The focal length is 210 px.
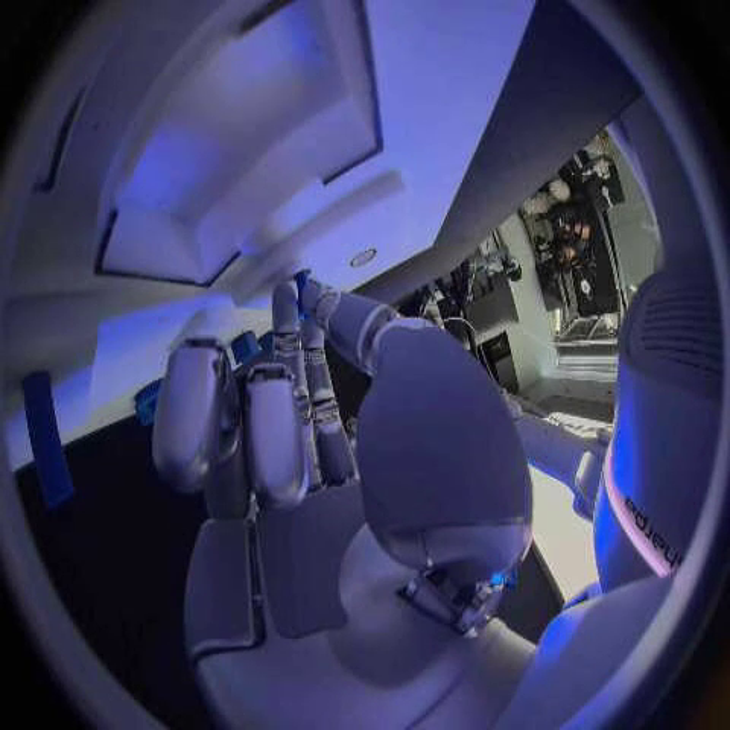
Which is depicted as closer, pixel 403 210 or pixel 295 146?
pixel 295 146

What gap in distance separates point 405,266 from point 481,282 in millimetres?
1317

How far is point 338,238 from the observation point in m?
0.11

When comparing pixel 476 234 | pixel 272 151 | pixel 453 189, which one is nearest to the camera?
pixel 272 151

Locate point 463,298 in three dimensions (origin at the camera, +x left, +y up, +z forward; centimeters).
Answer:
(-36.2, 18.4, 64.9)

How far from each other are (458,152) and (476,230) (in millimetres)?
233

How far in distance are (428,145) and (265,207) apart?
0.08 metres

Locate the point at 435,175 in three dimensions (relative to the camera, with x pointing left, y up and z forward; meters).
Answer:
(-0.045, 0.089, 0.096)

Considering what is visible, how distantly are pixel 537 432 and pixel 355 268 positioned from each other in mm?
478

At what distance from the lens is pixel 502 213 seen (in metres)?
0.22

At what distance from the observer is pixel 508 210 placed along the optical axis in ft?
0.70

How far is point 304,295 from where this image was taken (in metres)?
0.12

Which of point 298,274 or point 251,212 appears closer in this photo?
point 251,212

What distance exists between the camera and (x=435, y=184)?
0.10m

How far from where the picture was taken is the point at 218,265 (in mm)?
54

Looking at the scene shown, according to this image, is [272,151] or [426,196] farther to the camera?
[426,196]

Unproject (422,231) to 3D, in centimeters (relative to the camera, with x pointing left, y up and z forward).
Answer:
(-5.9, 10.0, 17.2)

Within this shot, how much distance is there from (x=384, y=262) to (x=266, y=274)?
12.8cm

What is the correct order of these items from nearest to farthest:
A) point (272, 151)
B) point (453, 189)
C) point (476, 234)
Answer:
point (272, 151)
point (453, 189)
point (476, 234)

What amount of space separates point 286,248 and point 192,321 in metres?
0.07

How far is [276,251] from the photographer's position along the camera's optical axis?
0.09 meters

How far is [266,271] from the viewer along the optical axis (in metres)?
0.10

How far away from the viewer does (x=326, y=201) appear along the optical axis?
0.08 meters
